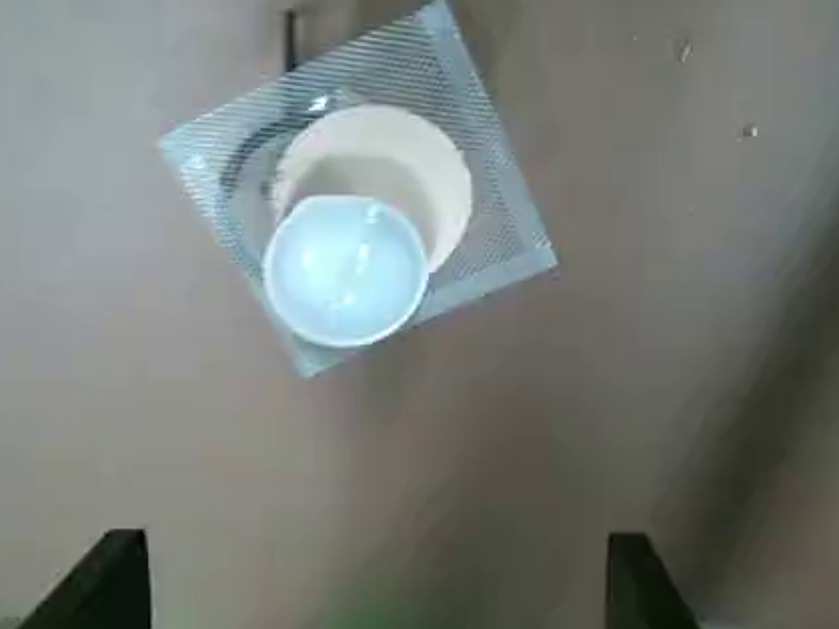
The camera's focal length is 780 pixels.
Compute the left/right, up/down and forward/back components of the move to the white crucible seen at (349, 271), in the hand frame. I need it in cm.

left by 2.5 cm, up by 3.8 cm, forward by 16.7 cm

